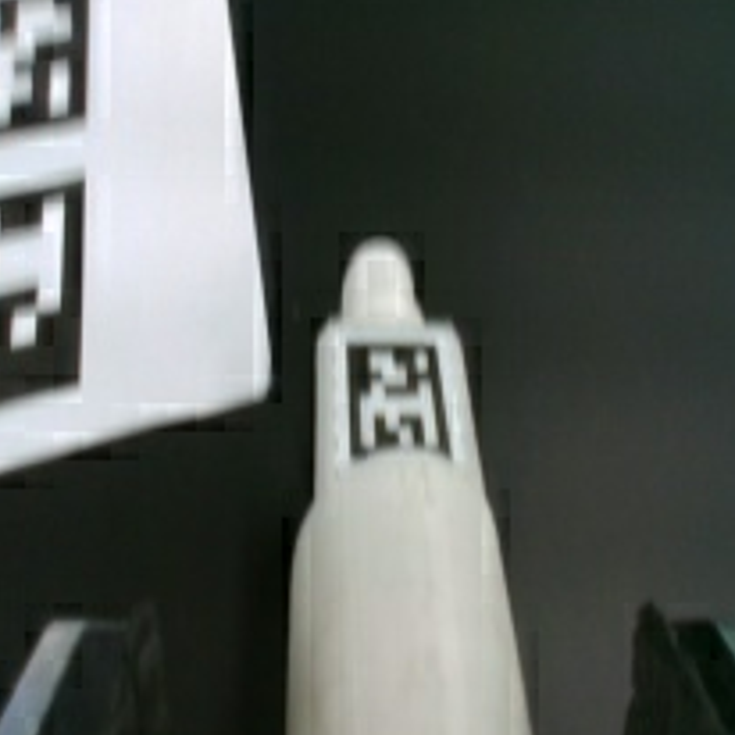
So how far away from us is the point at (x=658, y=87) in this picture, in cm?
about 21.5 cm
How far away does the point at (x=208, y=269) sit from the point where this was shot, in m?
about 0.165 m
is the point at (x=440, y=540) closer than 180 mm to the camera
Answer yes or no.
yes
